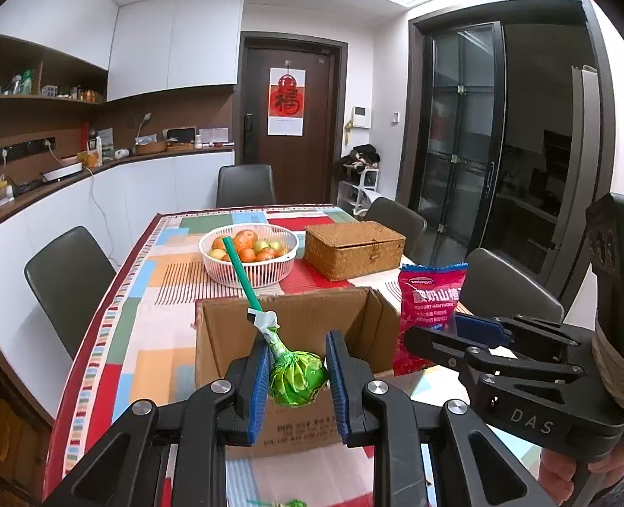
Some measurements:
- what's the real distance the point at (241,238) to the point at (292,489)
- 58 cm.
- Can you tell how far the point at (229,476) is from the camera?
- 22 cm.
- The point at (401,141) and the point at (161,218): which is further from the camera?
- The point at (401,141).
